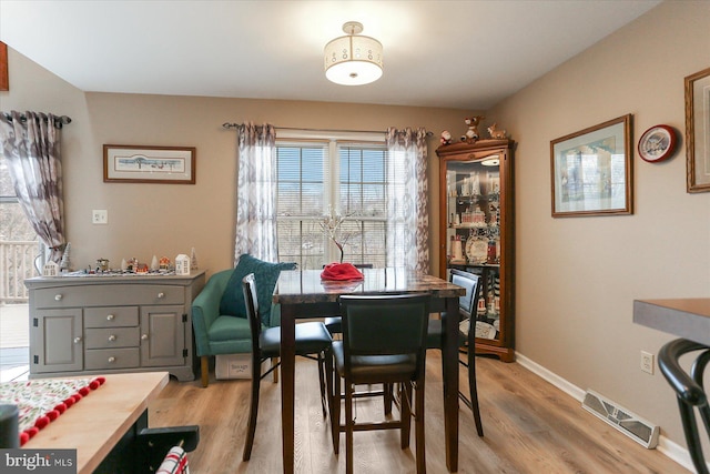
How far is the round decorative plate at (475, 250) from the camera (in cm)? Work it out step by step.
Endpoints: (476, 236), (476, 263)
True size ≈ 27.0 cm
Apparent size = 263 - 236 = 27 px
Focal length ≈ 360 px
Distance from the camera = focal length * true size / apparent size = 360 * 27.0 / 27 = 360.0 cm
